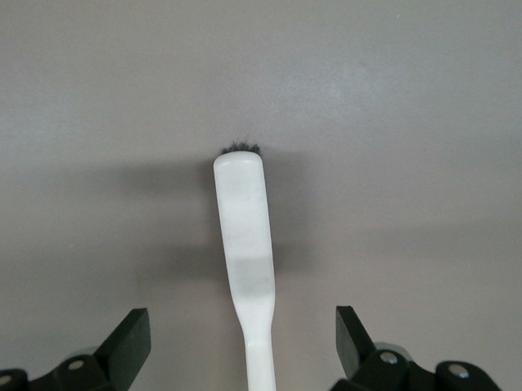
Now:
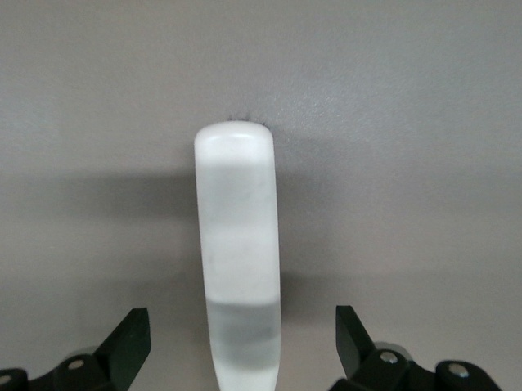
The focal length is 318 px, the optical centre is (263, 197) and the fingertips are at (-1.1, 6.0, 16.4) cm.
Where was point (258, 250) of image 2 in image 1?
[256, 229]
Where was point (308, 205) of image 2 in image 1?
[290, 197]
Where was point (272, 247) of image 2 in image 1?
[266, 228]
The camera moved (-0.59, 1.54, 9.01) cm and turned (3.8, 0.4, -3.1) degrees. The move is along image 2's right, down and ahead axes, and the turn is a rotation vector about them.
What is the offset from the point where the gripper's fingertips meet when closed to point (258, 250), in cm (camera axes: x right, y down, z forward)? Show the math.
Same point in image 1: (256, 229)
Lens distortion: small
Without the rotation = (256, 229) rotated by (-3.8, -0.4, 3.1) degrees = (251, 250)
Parallax in x = 251 - 258 = -7 px, too small to triangulate
Depth by eye ≈ 15.5 cm
Right of the camera = (x - centre x) * depth / focal length = (258 - 263) * 15.5 / 318 = -0.2 cm
Down from the camera = (y - centre y) * depth / focal length = (250 - 197) * 15.5 / 318 = 2.6 cm
From the fingertips = (right, down, depth) - fingertips = (-0.2, 2.6, 15.5) - (-1.1, 6.0, 16.4) = (0.9, -3.4, -0.9) cm
Between the fingers? no
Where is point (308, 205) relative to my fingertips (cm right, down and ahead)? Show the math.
Same point in image 1: (290, 197)
Lens distortion: small
Without the rotation = (290, 197) rotated by (-3.8, -0.4, 3.1) degrees = (287, 220)
Parallax in x = 287 - 308 = -21 px
Pixels from centre = 287 - 263 = 24 px
Depth = (focal length * move right - pixels from centre * move ahead) / parallax = (318 * (-0.59) - 24 * 9.01) / (-21) = (-187.62 - 216.24) / (-21) = -403.86 / (-21) = 19.2 cm
Right of the camera = (x - centre x) * depth / focal length = (308 - 263) * 19.2 / 318 = 2.7 cm
Down from the camera = (y - centre y) * depth / focal length = (205 - 197) * 19.2 / 318 = 0.5 cm
From the fingertips = (right, down, depth) - fingertips = (2.7, 0.5, 19.2) - (-1.1, 6.0, 16.4) = (3.8, -5.5, 2.8) cm
Between the fingers? no
